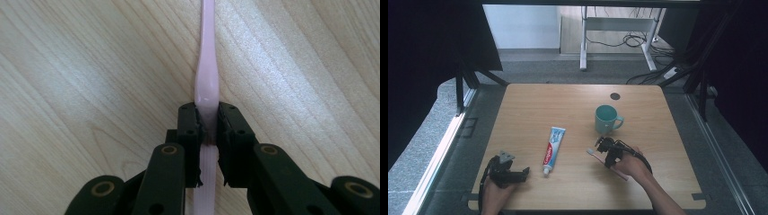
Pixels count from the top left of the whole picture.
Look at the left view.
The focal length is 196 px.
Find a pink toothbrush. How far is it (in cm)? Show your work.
Pixel: (206, 75)
Edges: (195, 107), (217, 107)
Size in pixels = 217 - 195 = 22 px
Physical size ≈ 1.0 cm
Distance from the camera = focal length * physical size / size in pixels = 196 * 1.0 / 22 = 8.9 cm
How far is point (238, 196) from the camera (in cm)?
12.2
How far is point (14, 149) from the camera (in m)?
0.121
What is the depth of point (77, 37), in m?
0.104
